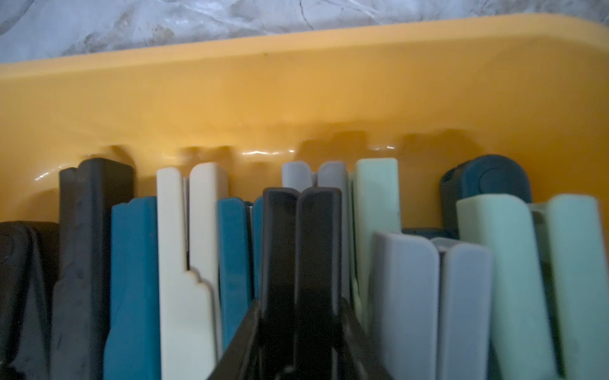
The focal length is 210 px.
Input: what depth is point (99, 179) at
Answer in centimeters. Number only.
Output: 12.8
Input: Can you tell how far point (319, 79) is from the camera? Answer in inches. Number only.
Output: 3.7
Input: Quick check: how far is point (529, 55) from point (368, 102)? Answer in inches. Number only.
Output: 2.3
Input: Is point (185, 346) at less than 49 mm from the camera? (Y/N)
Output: N.
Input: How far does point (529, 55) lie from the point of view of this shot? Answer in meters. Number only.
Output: 0.079
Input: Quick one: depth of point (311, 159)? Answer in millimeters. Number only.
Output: 142
